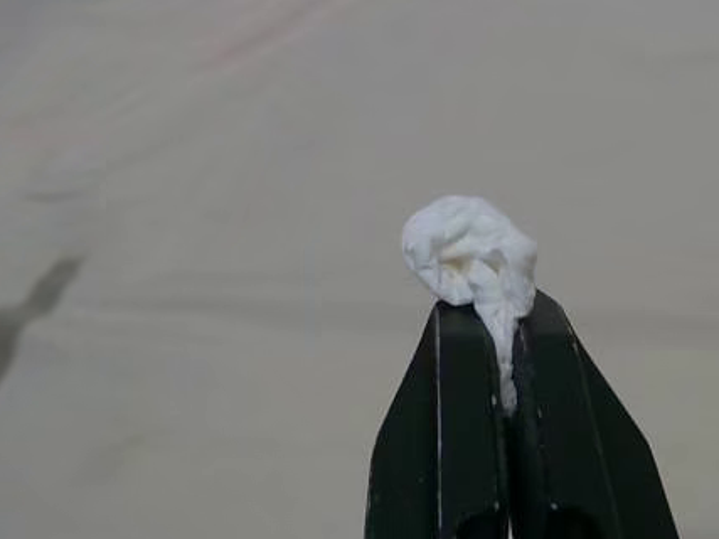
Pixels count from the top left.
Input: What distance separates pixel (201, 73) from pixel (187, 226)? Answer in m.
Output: 0.168 m
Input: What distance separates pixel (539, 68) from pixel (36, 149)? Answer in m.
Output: 0.337 m
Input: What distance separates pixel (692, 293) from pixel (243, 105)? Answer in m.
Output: 0.293 m
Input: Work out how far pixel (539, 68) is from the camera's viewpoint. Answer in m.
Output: 0.340 m
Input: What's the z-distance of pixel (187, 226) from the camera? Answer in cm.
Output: 35.1 cm
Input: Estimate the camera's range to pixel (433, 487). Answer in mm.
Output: 70 mm
